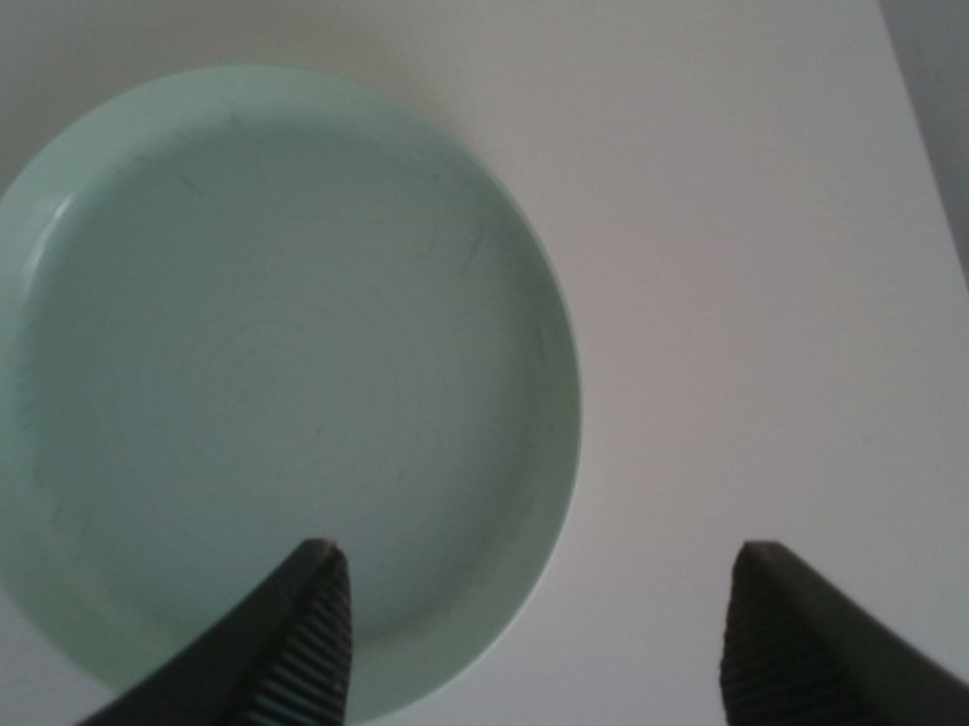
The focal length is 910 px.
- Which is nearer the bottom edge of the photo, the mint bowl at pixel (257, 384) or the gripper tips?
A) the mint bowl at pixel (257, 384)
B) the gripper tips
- B)
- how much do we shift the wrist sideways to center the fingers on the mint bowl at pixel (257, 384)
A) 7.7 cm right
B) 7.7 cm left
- B)
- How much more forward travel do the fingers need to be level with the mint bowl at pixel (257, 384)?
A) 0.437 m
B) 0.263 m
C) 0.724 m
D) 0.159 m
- D)
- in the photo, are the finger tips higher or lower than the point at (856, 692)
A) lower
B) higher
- B)
